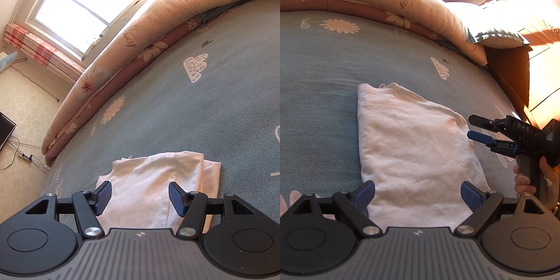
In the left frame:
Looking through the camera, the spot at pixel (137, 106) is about 45.3 centimetres away.
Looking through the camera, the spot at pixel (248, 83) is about 19.0 centimetres away.
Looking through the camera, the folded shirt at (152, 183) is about 20.4 centimetres away.
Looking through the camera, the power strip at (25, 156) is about 163.6 centimetres away.
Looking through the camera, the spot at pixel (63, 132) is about 107.3 centimetres away.
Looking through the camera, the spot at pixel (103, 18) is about 178.0 centimetres away.
